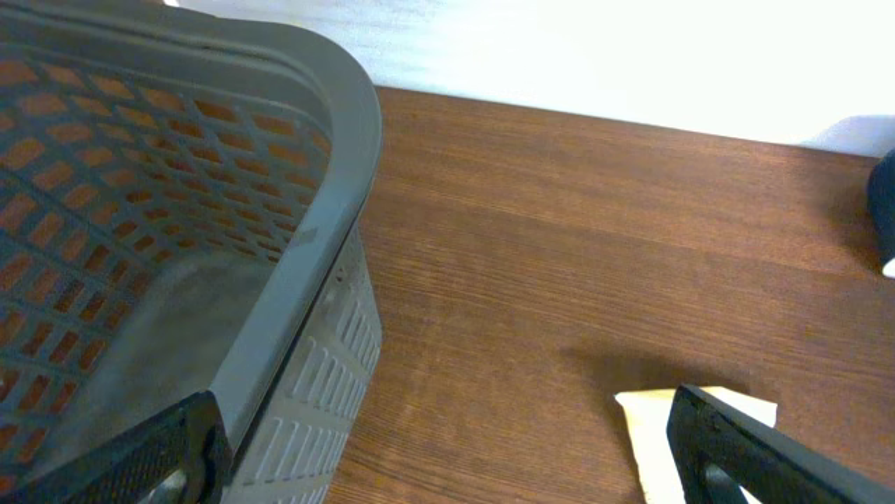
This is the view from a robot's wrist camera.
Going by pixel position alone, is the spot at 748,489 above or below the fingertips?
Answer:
Below.
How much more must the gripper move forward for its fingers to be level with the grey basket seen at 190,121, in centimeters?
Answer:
20.1 cm.
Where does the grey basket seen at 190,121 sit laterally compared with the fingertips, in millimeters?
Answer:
151 mm left.
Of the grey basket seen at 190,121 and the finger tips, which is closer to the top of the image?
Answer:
The grey basket seen at 190,121.
